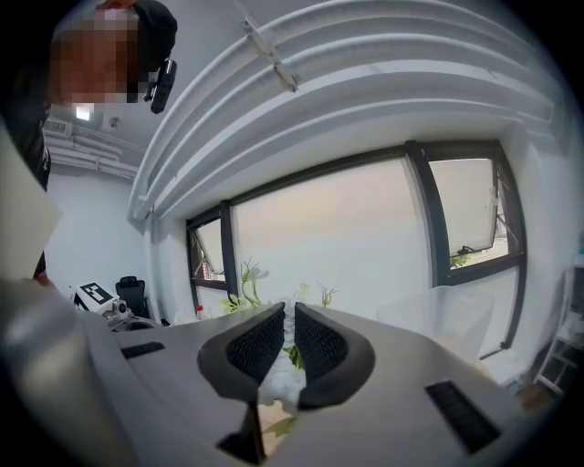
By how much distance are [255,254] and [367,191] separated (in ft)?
3.249

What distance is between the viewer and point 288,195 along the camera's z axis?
1029 mm

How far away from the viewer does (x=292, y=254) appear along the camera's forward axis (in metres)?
1.017

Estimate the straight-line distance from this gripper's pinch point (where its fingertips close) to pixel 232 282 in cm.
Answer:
129.7

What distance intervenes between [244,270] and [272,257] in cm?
35.6

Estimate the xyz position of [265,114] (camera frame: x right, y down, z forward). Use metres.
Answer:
(-0.151, -0.686, 0.623)

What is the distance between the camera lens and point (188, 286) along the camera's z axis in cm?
150.5

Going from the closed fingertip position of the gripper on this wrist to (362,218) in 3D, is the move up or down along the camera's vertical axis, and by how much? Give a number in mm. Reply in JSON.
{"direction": "up", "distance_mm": 162}

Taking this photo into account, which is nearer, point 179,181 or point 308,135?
point 308,135

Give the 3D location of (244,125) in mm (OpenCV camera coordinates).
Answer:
(-293, -666, 675)

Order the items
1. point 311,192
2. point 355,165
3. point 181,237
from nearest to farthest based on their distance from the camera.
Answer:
point 355,165 < point 311,192 < point 181,237

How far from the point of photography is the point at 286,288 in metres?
1.038

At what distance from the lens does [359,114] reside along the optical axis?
0.500 meters

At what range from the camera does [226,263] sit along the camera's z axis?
4.013 ft

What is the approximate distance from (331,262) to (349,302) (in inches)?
11.90

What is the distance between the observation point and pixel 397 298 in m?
0.702

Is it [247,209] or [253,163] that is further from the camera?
[247,209]

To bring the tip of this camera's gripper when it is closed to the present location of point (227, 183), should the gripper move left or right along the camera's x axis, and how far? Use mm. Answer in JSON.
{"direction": "left", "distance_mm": 477}

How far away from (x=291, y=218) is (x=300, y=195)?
18.2 cm

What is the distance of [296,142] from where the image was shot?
2.105 feet

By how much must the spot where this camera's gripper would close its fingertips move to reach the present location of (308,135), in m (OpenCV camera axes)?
(0.090, -0.568, 0.507)

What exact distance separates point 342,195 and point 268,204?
1.910 ft

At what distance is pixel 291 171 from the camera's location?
2.952 feet

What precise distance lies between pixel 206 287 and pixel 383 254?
1834mm

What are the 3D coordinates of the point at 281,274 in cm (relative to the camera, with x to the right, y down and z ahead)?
(-8.8, 30.1, 105.8)

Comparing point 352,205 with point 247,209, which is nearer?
point 352,205

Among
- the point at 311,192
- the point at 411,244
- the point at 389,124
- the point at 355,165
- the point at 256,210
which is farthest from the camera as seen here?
the point at 256,210
